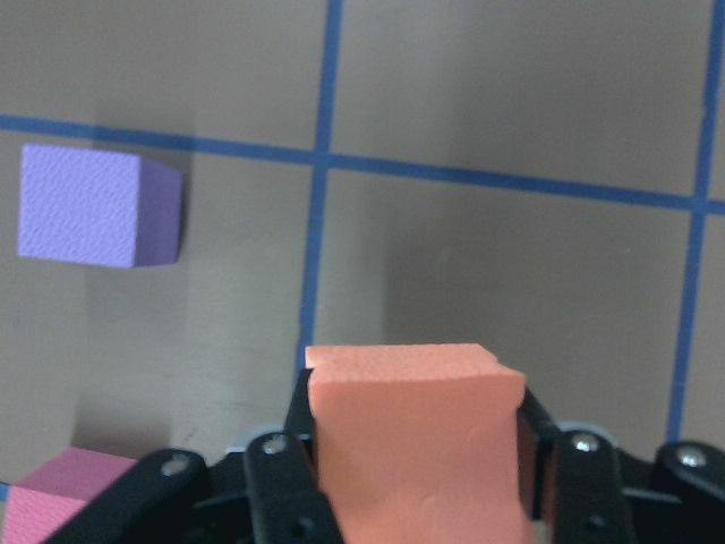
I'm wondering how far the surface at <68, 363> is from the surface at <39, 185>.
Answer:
4.9 inches
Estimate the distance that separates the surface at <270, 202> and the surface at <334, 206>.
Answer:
1.6 inches
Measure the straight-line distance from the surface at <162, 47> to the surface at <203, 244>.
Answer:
4.9 inches
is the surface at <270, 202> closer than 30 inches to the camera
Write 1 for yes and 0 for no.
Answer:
1
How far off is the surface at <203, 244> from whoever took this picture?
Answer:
13.1 inches
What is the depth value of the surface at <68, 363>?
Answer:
13.2 inches
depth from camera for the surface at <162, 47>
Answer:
12.8 inches
